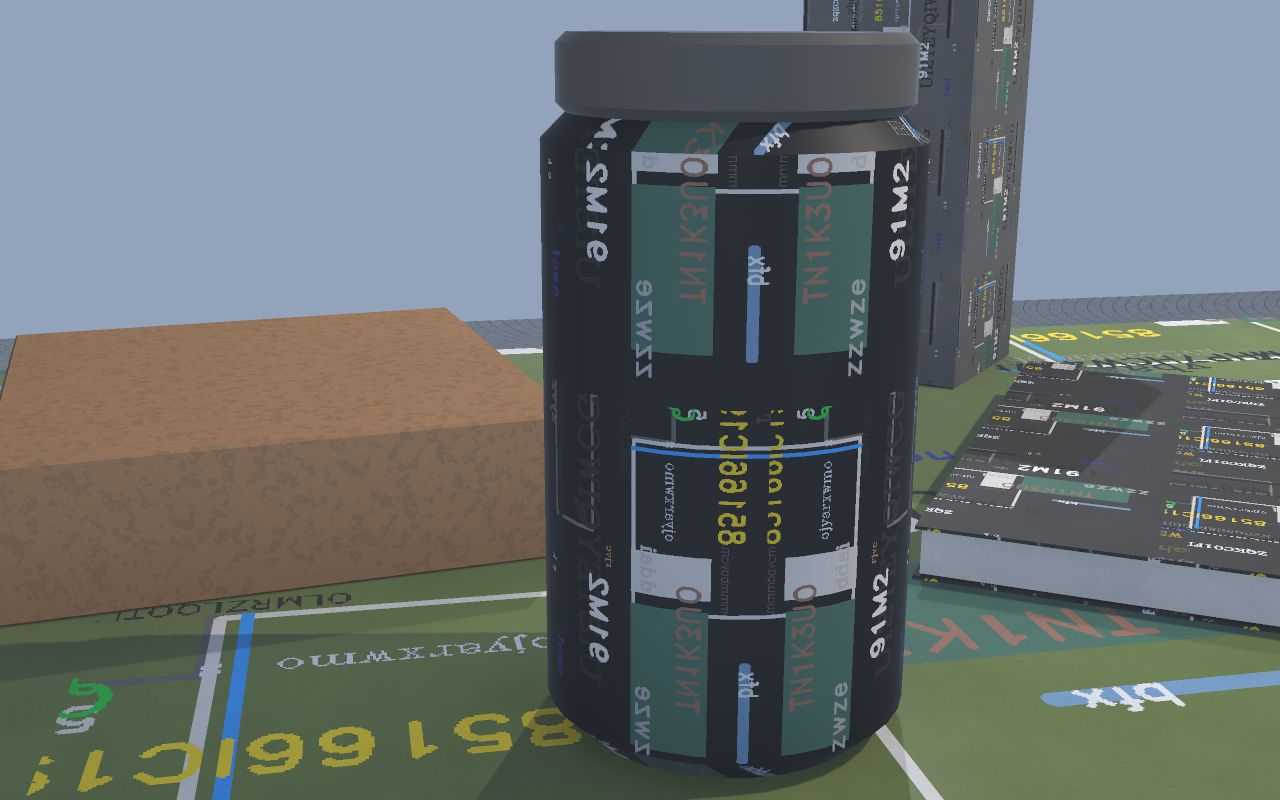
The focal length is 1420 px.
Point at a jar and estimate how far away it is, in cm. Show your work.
Location: (731, 390)
Opposite edges: (735, 31), (735, 777)
Size in the image = 777 − 31 = 746 px
True size ≈ 13.8 cm
Distance = focal length × true size / size in the image = 1420 × 13.8 / 746 = 26.3 cm
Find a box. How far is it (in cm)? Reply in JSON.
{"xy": [260, 460], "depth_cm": 35.6}
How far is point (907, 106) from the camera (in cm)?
25.9
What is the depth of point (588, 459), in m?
0.27
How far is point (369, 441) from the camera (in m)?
0.36
